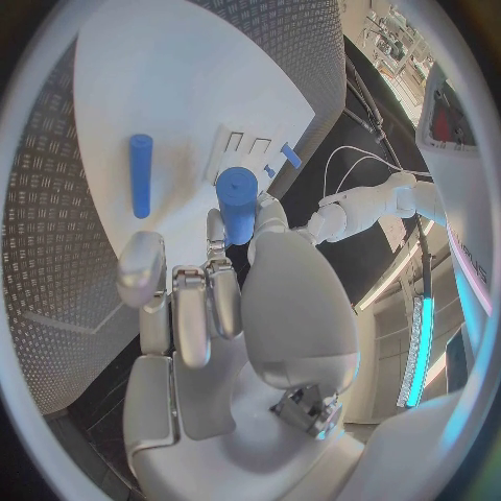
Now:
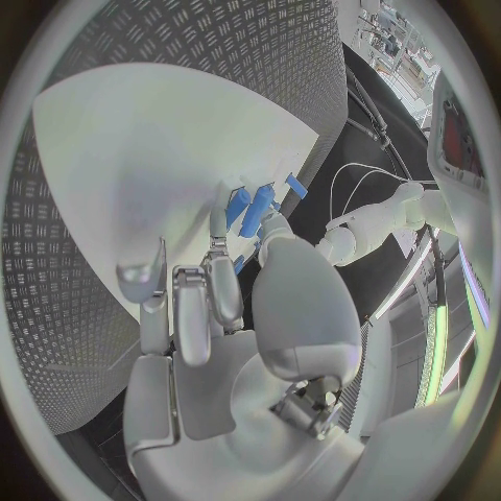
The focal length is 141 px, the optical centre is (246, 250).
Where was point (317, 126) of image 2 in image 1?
[315, 104]
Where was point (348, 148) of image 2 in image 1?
[343, 136]
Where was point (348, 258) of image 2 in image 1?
[338, 234]
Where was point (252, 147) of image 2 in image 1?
[254, 101]
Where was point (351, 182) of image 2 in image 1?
[344, 169]
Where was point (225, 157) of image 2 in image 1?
[230, 102]
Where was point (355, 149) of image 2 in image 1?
[350, 138]
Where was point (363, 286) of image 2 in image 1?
[351, 274]
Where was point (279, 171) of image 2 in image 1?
[276, 134]
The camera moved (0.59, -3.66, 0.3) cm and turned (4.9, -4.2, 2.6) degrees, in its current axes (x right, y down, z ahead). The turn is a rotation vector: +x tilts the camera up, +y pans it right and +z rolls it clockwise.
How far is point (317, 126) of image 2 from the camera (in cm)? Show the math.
Same point in image 1: (315, 104)
Lens distortion: too large to triangulate
Depth ≈ 22.3 cm
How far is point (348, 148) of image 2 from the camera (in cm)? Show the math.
Same point in image 1: (343, 136)
Lens distortion: too large to triangulate
Depth ≈ 53.0 cm
